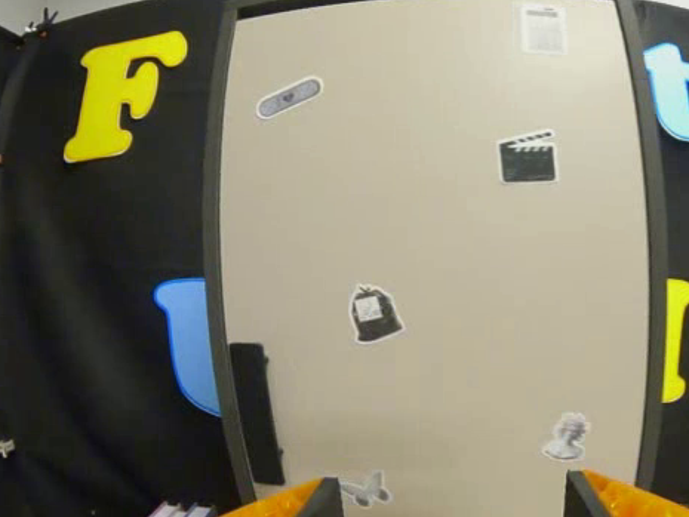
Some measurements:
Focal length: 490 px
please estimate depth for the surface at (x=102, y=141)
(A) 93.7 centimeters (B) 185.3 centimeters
(A)

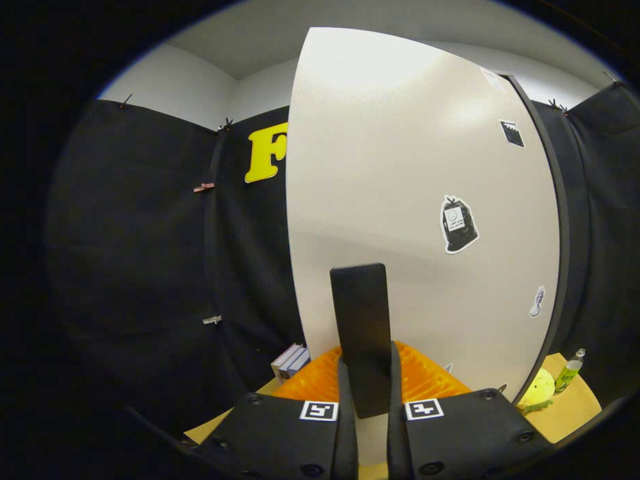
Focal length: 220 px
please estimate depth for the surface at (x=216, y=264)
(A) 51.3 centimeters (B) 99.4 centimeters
(B)

